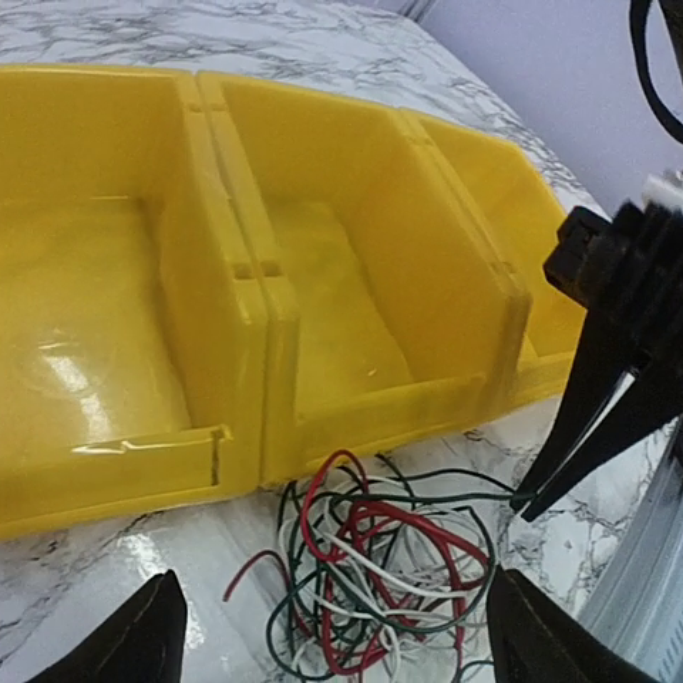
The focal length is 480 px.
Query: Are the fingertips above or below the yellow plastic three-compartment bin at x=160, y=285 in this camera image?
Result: below
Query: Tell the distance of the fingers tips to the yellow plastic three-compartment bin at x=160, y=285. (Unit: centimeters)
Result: 17.0
